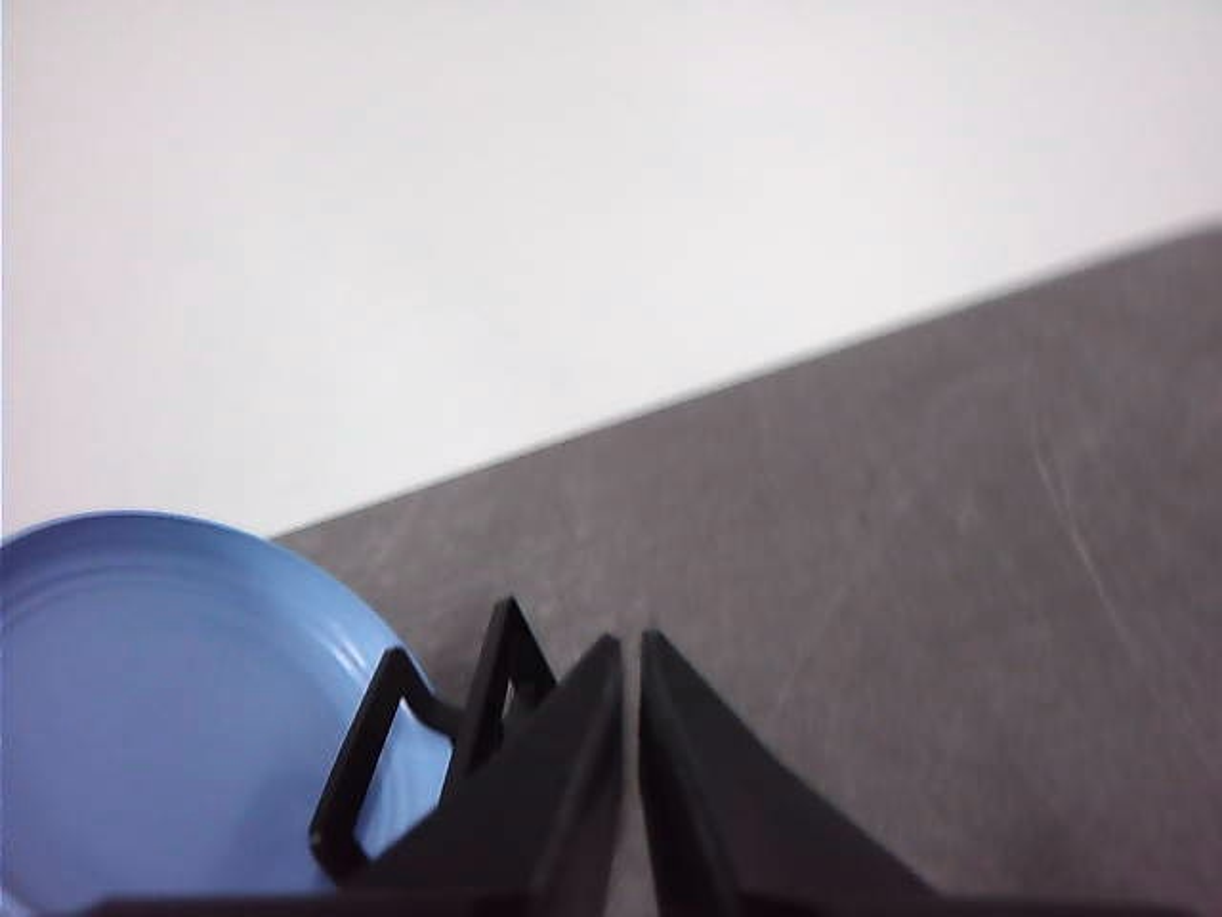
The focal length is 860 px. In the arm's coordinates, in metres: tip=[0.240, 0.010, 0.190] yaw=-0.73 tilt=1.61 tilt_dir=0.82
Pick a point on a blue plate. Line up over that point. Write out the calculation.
Blue plate: at (163, 709)
Spot straight below the gripper: below the image
Offset right in the image ≈ -0.215 m
Offset up in the image ≈ 0.178 m
Image right, in the arm's axes = (cos(yaw), sin(yaw)) = (cos(-0.73), sin(-0.73)) = (0.745, -0.667)
Image up, in the arm's axes = (-sin(yaw), cos(yaw)) = (0.667, 0.745)
Move = offset right × image right + offset up × image up = -0.215 × (0.745, -0.667) + 0.178 × (0.667, 0.745) = (-0.041, 0.276) m
New position = tip + move = (0.240, 0.010) + (-0.041, 0.276) = (0.199, 0.286) m
Length of the move = √((-0.041)² + 0.276²) = 0.279 m
Lined up before the move (within 0.02 m)? 0.279 ≥ 0.02, so no
